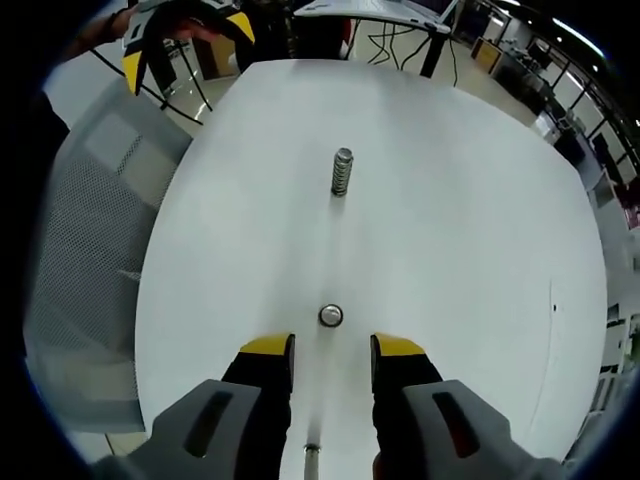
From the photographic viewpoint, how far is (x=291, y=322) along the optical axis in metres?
0.170

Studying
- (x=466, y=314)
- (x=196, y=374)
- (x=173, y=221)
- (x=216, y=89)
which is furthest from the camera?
(x=216, y=89)

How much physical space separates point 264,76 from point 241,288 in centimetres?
37.9

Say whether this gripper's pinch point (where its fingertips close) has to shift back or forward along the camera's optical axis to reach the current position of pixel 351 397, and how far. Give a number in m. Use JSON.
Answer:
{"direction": "forward", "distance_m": 0.024}

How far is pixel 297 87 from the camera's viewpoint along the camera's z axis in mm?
278

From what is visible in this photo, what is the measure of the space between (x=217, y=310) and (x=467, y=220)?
0.927ft

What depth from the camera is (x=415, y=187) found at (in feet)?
0.716

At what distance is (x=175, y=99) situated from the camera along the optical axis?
57.04 inches

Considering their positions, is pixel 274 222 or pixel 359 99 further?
pixel 359 99

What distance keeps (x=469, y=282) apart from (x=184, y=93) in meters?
2.758

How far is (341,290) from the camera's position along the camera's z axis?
0.180m

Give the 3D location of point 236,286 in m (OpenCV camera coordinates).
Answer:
(-0.083, 0.038, 0.177)

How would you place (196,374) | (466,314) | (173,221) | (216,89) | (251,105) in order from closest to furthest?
1. (196,374)
2. (466,314)
3. (173,221)
4. (251,105)
5. (216,89)

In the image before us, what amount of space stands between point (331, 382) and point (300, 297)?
0.081 metres

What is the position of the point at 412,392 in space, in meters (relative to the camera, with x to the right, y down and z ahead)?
(0.028, 0.049, 0.053)

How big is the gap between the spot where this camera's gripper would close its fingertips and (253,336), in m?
0.081

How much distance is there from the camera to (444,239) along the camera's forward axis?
0.200 m

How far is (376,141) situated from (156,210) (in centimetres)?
30.8

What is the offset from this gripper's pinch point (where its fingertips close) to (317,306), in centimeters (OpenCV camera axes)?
(-1.3, -0.9, 5.0)

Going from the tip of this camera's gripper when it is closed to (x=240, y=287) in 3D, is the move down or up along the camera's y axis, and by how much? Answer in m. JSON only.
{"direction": "up", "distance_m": 0.023}

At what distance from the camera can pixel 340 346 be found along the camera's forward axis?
165 millimetres

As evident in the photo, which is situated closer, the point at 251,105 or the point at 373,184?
the point at 373,184

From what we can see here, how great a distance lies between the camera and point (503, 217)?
0.705 feet

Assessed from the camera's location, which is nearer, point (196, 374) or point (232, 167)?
point (196, 374)

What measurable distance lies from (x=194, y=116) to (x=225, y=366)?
198.7 centimetres

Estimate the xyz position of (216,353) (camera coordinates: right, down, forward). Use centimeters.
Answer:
(-10.2, 10.0, 15.6)

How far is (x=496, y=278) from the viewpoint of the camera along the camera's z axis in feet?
0.615
